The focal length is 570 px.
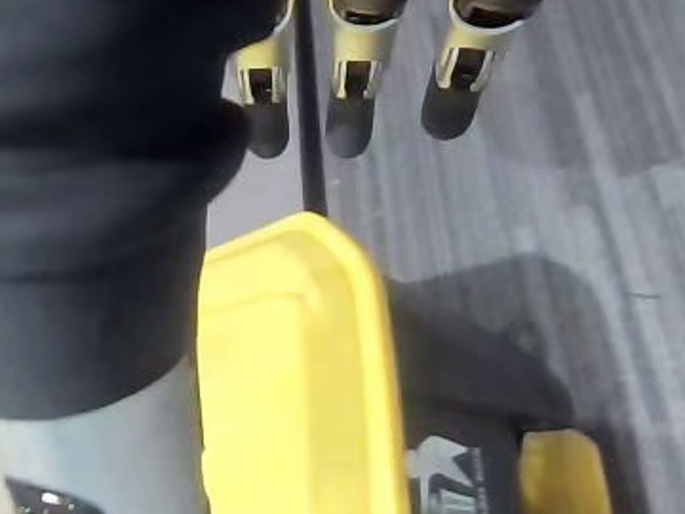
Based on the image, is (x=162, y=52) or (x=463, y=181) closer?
(x=162, y=52)

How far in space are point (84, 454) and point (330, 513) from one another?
254mm

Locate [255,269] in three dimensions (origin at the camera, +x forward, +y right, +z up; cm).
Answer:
(34.7, -5.2, -0.7)

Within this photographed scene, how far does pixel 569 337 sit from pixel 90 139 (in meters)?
0.669

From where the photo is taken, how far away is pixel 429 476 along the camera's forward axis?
383mm

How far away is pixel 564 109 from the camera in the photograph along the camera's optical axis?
28.33 inches

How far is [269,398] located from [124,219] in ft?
0.971

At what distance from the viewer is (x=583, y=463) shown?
56.5 cm

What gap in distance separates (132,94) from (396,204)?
81.3cm

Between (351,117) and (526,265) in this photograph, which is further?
(526,265)

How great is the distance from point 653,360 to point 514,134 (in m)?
0.314

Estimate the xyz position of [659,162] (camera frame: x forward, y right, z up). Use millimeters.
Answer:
(641, 330, 100)

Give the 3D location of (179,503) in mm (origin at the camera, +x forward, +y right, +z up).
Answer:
(66, -19, -29)

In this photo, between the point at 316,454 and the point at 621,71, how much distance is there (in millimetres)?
596

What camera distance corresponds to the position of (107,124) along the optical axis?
4.5 cm

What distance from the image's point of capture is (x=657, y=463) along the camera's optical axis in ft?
1.866

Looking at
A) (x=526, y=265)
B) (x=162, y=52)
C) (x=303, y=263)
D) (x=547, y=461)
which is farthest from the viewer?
(x=526, y=265)

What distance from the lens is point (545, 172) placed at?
0.719m

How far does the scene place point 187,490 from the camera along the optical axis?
0.067 meters

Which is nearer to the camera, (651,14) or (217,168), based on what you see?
(217,168)

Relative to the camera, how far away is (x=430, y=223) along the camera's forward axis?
80.5 cm

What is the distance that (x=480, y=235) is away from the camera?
75.4cm

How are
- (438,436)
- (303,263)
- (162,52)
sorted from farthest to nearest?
(438,436), (303,263), (162,52)
